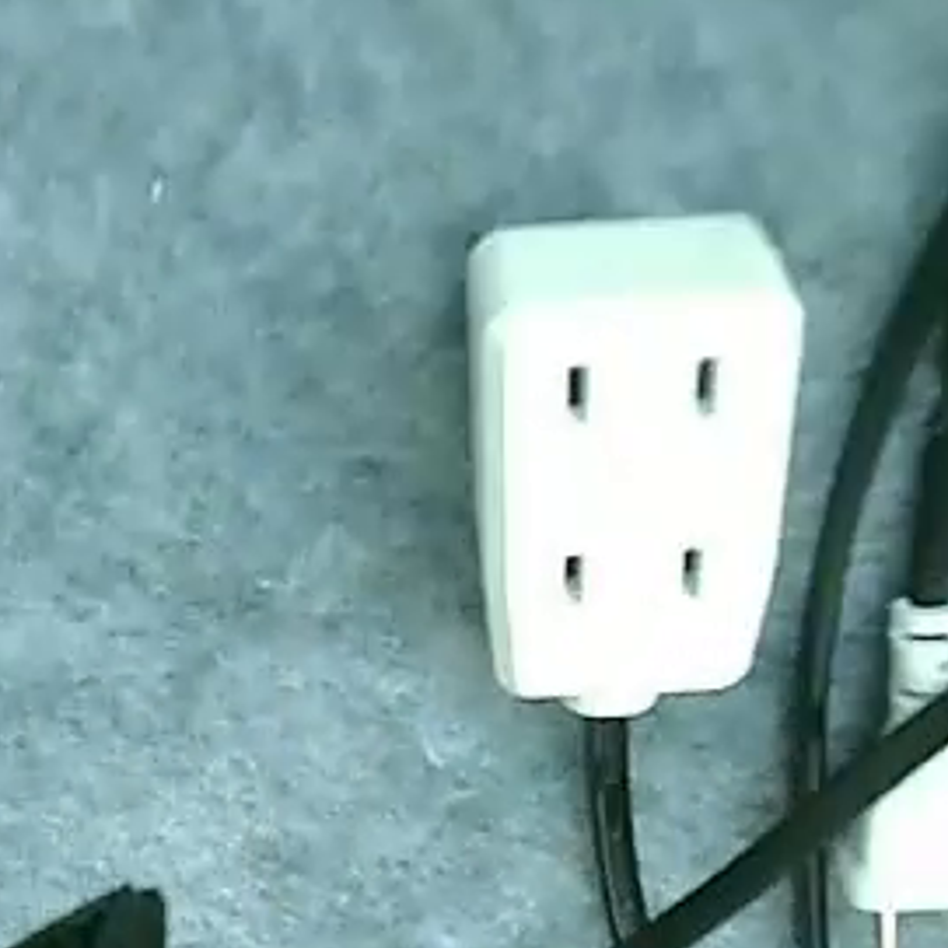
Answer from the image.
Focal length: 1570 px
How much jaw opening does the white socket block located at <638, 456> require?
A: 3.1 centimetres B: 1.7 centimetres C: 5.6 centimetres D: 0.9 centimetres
A: 3.1 centimetres
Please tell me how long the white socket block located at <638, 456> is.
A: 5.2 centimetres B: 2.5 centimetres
A: 5.2 centimetres
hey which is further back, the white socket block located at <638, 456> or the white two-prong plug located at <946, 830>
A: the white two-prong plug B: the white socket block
A: the white two-prong plug
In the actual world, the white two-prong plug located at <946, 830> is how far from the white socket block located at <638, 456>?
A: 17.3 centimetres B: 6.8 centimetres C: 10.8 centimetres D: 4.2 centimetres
B: 6.8 centimetres
